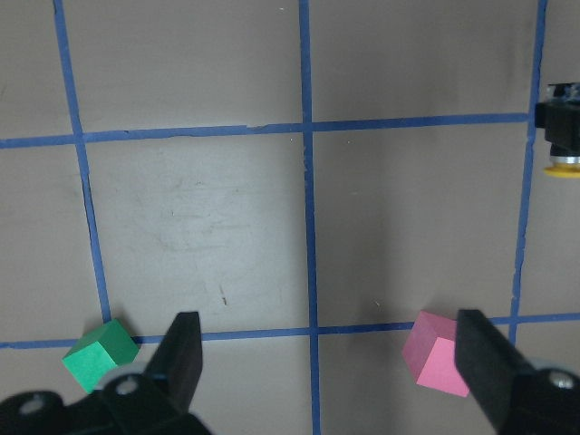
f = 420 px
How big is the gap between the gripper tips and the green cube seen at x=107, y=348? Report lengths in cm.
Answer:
The separation between the fingertips and the green cube seen at x=107, y=348 measures 38.2 centimeters.
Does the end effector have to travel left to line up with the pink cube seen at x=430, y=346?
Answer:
No
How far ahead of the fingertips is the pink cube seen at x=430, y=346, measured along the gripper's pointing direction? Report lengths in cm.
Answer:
The forward distance from the fingertips along the approach axis to the pink cube seen at x=430, y=346 is 27.0 centimeters.
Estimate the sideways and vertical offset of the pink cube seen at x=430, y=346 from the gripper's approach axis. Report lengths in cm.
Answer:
The in-plane displacement from the gripper axis to the pink cube seen at x=430, y=346 amounts to 12.4 centimeters to the right and 15.9 centimeters down.
